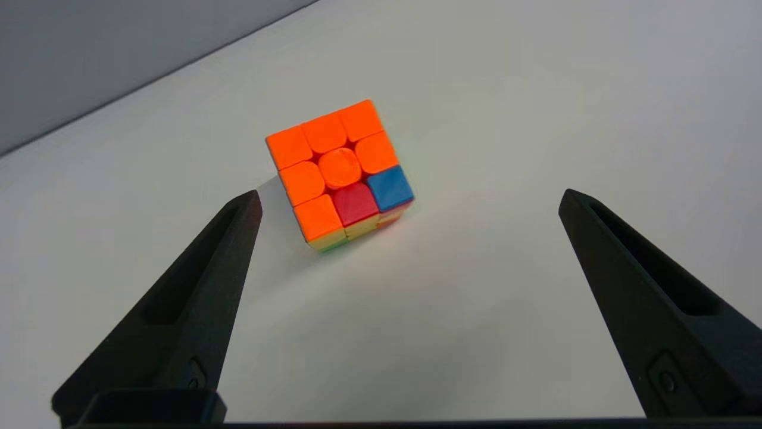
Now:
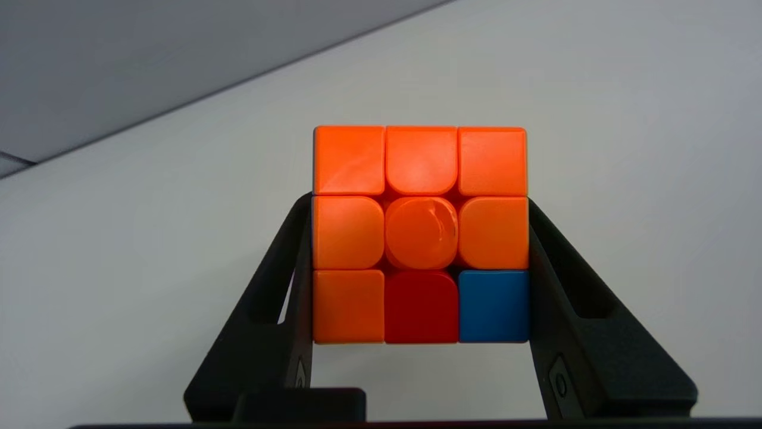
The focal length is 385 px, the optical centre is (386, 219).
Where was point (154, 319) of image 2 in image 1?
[121, 296]
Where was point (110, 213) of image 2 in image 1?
[64, 202]
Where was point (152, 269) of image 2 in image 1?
[113, 250]
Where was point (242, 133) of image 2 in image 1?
[186, 113]
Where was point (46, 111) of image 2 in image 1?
out of view
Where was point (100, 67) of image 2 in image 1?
[31, 54]
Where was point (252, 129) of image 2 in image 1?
[195, 109]
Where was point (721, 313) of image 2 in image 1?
[642, 226]
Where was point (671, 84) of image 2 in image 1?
[580, 29]
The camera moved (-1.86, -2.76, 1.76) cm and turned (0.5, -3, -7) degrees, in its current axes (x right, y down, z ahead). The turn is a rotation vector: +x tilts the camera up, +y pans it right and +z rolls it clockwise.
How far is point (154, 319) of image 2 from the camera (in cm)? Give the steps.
Match in image 1: (121, 296)
Lens distortion: small
Corrected for the turn = (121, 296) rotated by (-0.5, 3, 7) degrees = (142, 266)
Shift in y = 266 - 319 = -53 px
Pixels from centre = 266 - 219 = 47 px
Depth = (focal length * move down - pixels from centre * move ahead) / shift = (385 * (-2.76) - 47 * 1.76) / (-53) = (-1062.6 - 82.72) / (-53) = -1145.32 / (-53) = 21.6 cm
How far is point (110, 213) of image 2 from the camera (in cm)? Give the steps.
Match in image 1: (64, 202)
Lens distortion: small
Corrected for the turn = (64, 202) rotated by (-0.5, 3, 7) degrees = (101, 170)
Shift in y = 170 - 213 = -43 px
Pixels from centre = 170 - 219 = -49 px
Depth = (focal length * move down - pixels from centre * move ahead) / shift = (385 * (-2.76) - (-49) * 1.76) / (-43) = (-1062.6 - (-86.24)) / (-43) = -976.36 / (-43) = 22.7 cm
